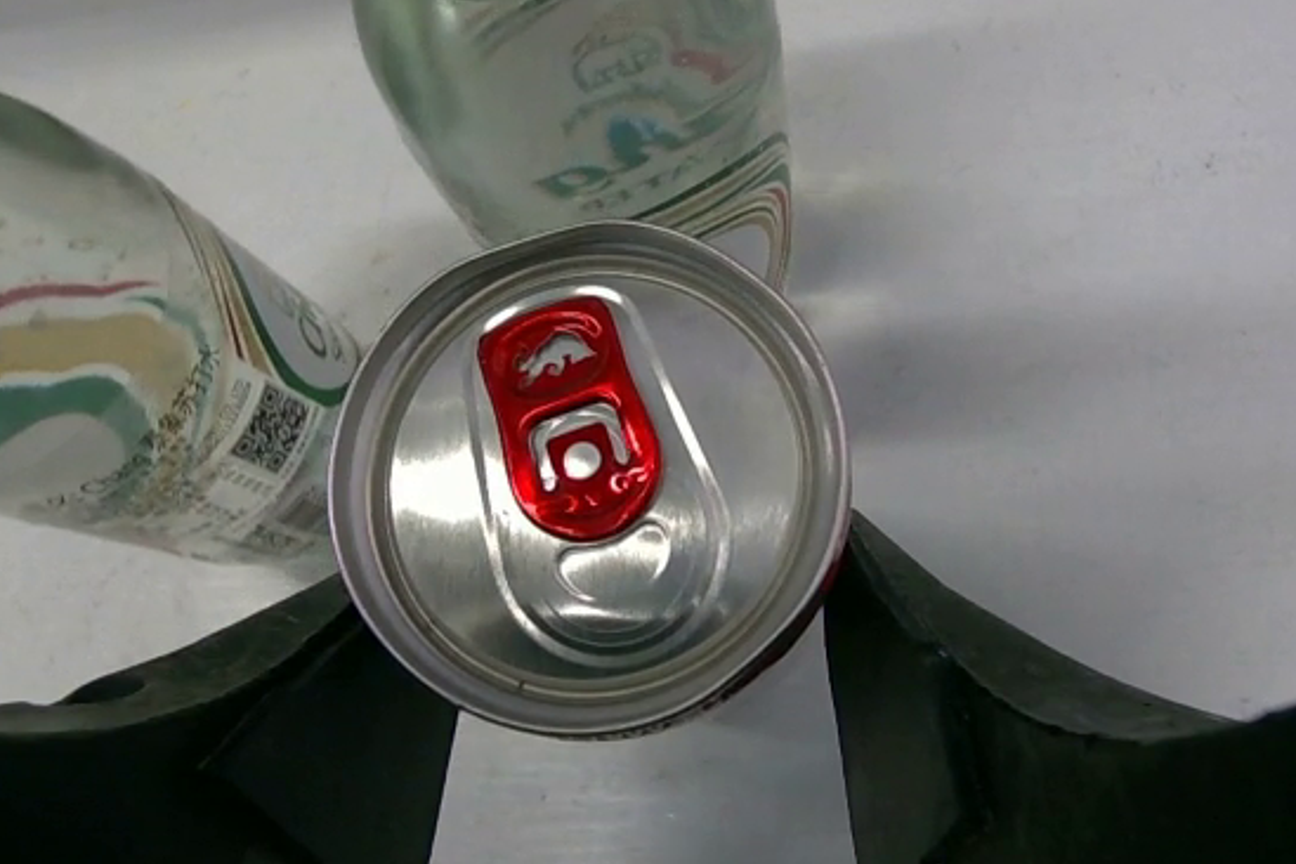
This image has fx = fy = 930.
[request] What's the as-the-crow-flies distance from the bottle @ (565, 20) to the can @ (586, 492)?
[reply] 6.3 cm
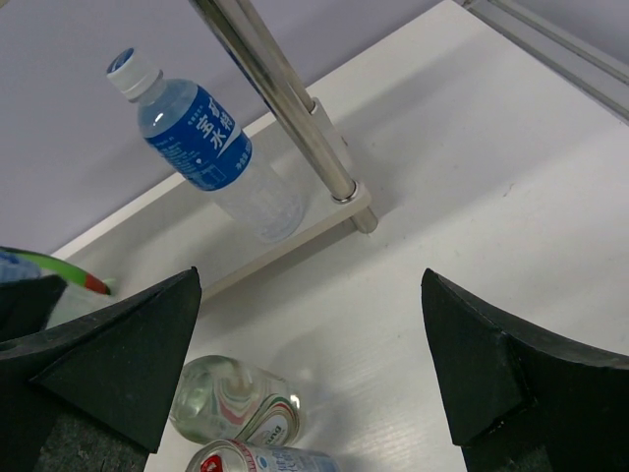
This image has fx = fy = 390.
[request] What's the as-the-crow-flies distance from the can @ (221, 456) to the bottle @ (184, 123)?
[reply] 22.5 cm
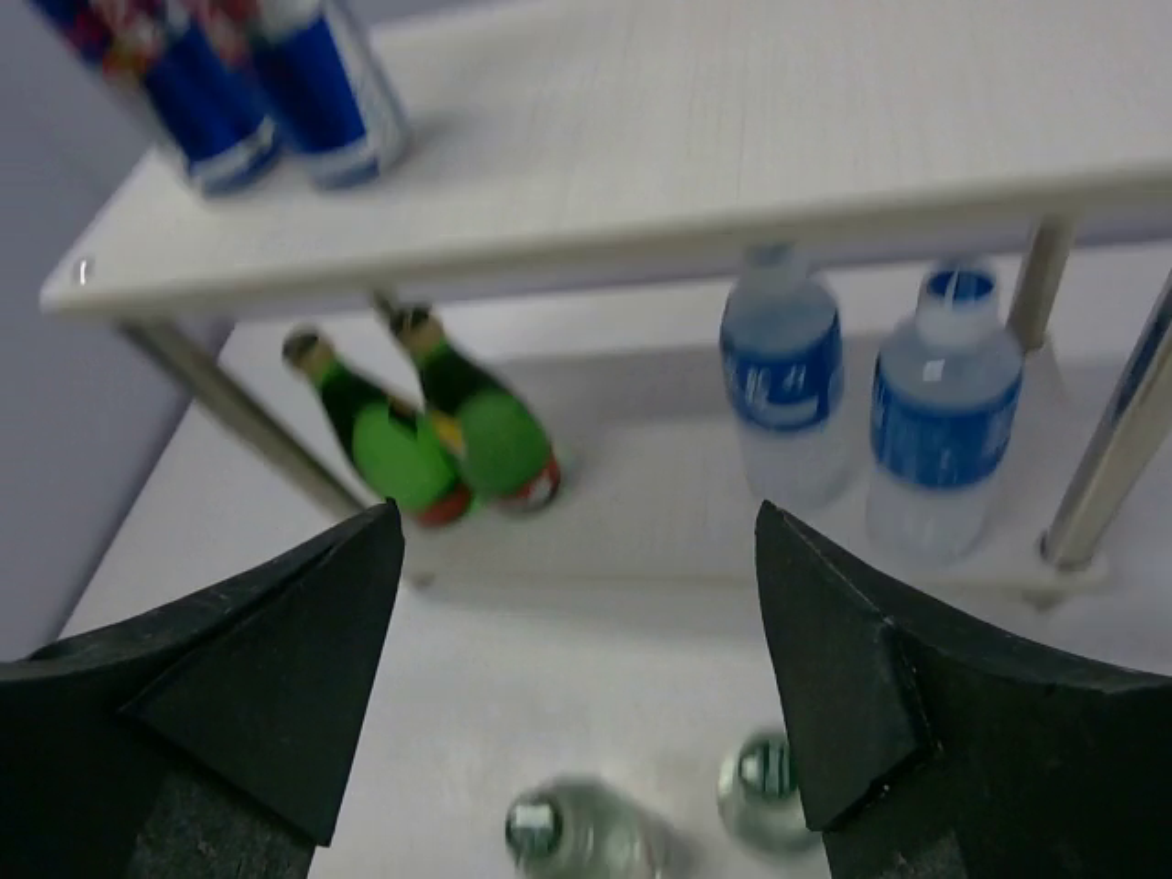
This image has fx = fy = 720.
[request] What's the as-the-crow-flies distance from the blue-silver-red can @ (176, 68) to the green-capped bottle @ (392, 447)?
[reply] 24.7 cm
